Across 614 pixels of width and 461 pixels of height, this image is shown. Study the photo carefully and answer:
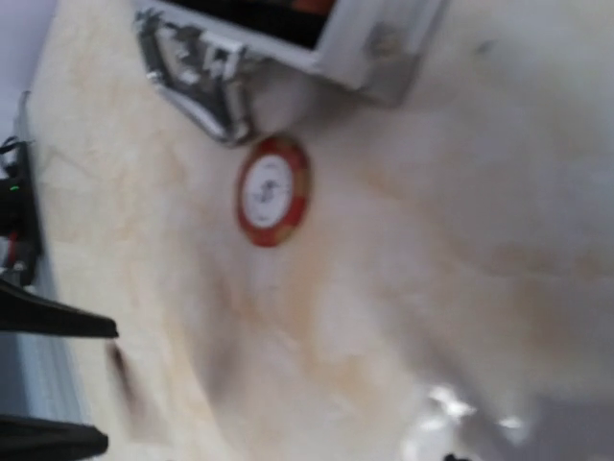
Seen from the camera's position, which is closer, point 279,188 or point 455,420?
point 455,420

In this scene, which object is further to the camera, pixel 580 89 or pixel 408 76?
pixel 408 76

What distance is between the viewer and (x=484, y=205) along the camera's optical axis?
0.114 m

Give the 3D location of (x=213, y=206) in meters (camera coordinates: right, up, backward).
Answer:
(-0.037, 0.011, -0.204)

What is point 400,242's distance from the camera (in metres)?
0.132

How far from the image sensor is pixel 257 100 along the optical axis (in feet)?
0.618

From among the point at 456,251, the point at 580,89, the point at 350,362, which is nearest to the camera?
the point at 580,89

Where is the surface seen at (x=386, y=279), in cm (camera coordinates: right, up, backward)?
(2.3, -1.4, -13.4)

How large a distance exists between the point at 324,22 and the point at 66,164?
33.9cm

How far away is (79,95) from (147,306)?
9.44 inches

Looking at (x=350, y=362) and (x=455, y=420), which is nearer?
(x=455, y=420)

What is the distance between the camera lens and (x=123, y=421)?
256 millimetres

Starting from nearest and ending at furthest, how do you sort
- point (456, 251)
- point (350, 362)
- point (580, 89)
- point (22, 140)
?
point (580, 89) < point (456, 251) < point (350, 362) < point (22, 140)

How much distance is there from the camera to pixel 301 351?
0.156 meters

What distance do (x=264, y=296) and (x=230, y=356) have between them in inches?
1.24

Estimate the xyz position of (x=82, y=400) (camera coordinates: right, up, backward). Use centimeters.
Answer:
(-15.0, -11.6, -30.9)

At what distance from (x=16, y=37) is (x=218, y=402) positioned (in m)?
0.601

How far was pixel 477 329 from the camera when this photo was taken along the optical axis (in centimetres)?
11.2

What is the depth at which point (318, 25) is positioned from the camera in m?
0.121

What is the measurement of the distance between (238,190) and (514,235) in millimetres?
109

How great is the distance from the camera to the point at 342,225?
14.9 cm

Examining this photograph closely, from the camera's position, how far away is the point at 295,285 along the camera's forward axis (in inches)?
6.36

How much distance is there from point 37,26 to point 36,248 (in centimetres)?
33.2
